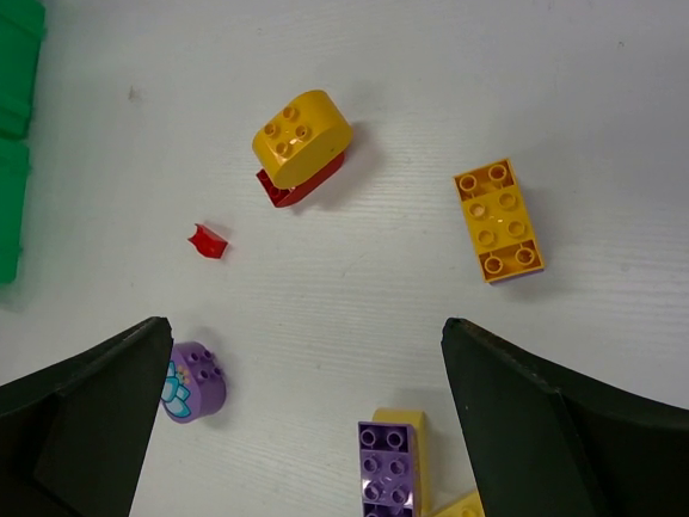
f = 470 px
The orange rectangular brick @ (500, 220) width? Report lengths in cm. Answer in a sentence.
A gripper closing on the orange rectangular brick @ (500, 220) needs an opening of about 3.1 centimetres.
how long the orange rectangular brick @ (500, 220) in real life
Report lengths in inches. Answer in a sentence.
The longest measurement of the orange rectangular brick @ (500, 220) is around 2.5 inches.
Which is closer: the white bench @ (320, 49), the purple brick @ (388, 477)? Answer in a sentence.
In the comparison between the white bench @ (320, 49) and the purple brick @ (388, 477), the closer to the camera is the purple brick.
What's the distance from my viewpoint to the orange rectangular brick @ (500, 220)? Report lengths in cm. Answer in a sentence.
The depth of the orange rectangular brick @ (500, 220) is 25.1 centimetres.
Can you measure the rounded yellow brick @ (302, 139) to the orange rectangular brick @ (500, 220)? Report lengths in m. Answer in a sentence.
In the real scene, the rounded yellow brick @ (302, 139) and the orange rectangular brick @ (500, 220) are separated by 0.124 metres, point to point.
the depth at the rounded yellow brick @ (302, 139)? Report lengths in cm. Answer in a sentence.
From the viewpoint of this photo, the rounded yellow brick @ (302, 139) is 28.8 centimetres away.
